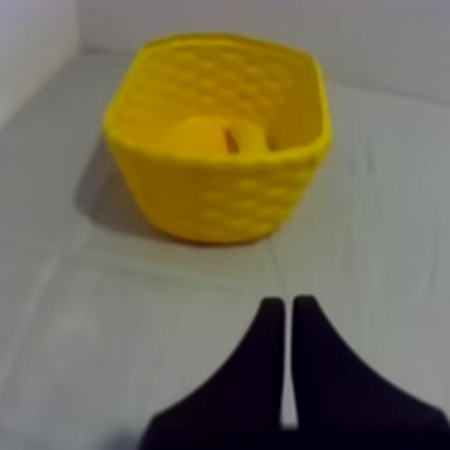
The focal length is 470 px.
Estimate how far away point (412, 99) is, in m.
0.71
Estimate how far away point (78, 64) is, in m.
0.69
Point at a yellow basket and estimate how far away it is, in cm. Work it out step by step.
Pixel: (217, 187)
Opposite edges: (105, 138), (329, 138)
Size in the image = 329 - 105 = 224 px
Physical size ~ 18.3 cm
Distance = focal length * physical size / size in the image = 470 * 18.3 / 224 = 38.4 cm
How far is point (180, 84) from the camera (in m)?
0.51
